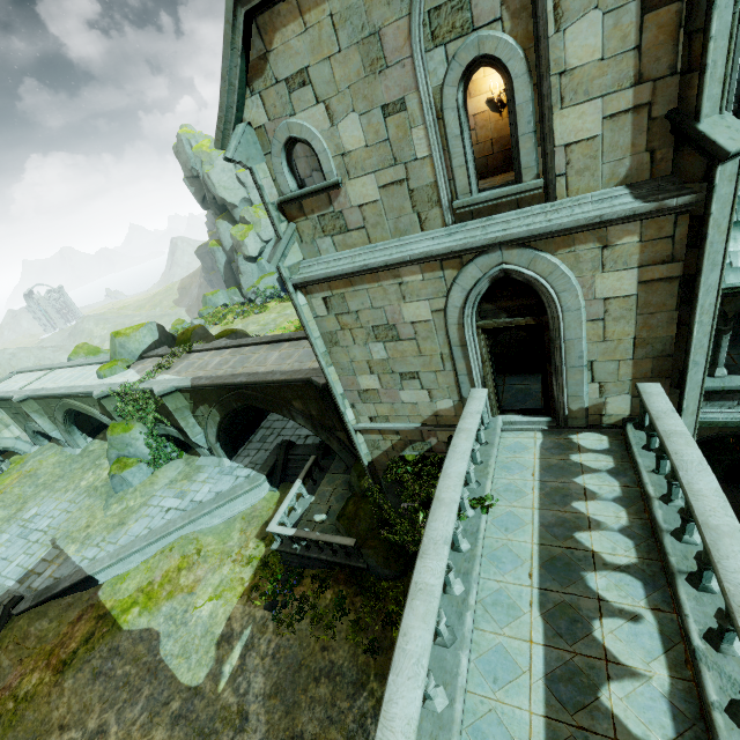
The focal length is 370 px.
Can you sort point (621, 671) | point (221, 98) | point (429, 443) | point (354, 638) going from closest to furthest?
point (621, 671) < point (221, 98) < point (429, 443) < point (354, 638)

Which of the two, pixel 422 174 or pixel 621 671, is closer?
pixel 621 671

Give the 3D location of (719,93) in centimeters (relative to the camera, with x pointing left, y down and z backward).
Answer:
(-468, -370, -495)

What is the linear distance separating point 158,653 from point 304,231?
1541 centimetres

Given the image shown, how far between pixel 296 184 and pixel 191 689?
15409 mm

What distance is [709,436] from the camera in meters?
8.95

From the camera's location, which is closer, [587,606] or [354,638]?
[587,606]

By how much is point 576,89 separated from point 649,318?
3.89 meters

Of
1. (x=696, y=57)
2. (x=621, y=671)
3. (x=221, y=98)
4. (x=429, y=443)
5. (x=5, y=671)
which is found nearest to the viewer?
(x=621, y=671)

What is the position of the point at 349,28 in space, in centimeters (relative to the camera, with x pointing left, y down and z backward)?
(32, -540, -585)

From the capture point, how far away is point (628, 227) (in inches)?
232

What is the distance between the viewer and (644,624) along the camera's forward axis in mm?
4719

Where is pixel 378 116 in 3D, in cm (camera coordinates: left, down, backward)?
(-15, -439, -640)

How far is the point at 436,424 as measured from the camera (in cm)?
970

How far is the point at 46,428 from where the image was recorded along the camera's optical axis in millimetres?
25094

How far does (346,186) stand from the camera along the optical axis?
7.27 meters

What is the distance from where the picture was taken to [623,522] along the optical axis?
596 centimetres

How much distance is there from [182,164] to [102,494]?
4959 cm

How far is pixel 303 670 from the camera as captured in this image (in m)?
11.2

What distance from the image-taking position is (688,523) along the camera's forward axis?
4.96 metres

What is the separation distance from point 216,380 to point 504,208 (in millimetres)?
13527

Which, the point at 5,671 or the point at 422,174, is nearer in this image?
the point at 422,174

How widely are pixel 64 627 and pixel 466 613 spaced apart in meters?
18.1
